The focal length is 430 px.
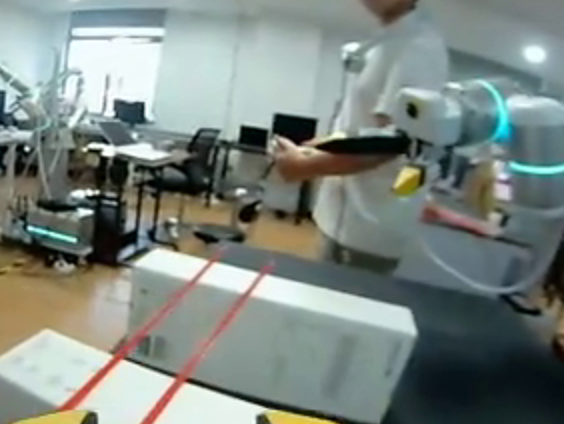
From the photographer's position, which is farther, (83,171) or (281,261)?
(83,171)

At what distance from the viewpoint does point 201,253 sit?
3148mm

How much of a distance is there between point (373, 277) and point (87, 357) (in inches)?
28.71

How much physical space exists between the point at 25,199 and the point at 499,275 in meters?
3.163

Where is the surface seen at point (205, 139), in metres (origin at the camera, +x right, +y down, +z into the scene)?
(-0.580, -0.565, 3.197)

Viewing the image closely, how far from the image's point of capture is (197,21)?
16.293 feet

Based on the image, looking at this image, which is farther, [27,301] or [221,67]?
[221,67]

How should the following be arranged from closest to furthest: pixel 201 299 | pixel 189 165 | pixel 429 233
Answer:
pixel 201 299 < pixel 429 233 < pixel 189 165

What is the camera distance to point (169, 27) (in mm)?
4993

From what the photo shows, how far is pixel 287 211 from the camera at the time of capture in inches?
206.61

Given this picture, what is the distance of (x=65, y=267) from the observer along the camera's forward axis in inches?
91.83

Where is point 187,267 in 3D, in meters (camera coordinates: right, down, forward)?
(-0.094, 0.055, 0.413)

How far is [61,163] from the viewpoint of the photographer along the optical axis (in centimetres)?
264.5

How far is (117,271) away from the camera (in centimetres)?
252.6

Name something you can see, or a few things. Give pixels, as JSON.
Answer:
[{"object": "tape", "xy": [195, 365]}]

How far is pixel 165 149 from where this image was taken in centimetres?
286.2

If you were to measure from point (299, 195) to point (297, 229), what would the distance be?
0.729m

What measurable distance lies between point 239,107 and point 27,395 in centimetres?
521.5
